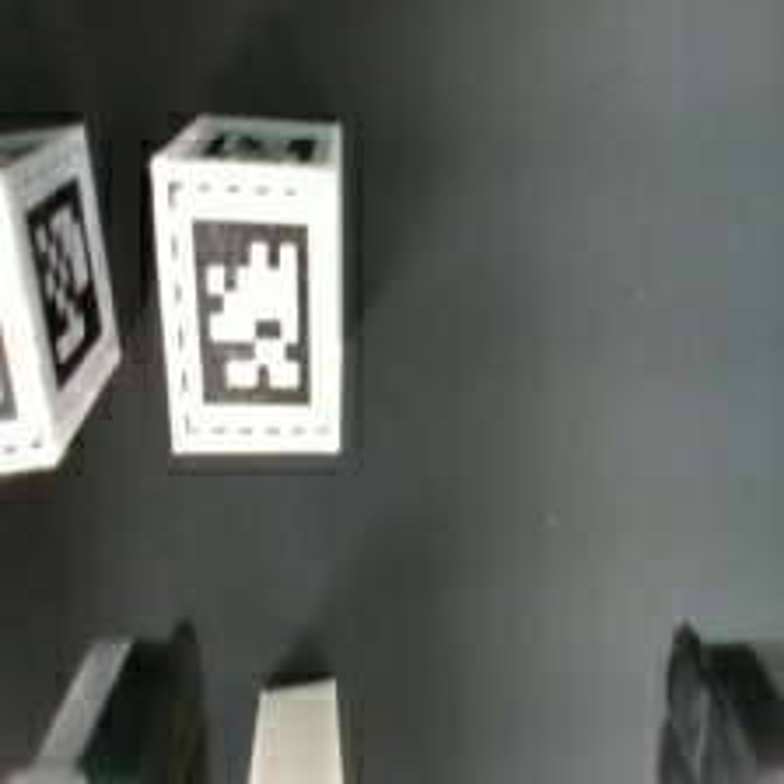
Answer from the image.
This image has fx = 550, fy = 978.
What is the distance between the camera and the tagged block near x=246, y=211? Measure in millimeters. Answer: 99 millimeters
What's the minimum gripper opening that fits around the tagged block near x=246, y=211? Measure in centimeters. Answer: 3.2 centimeters
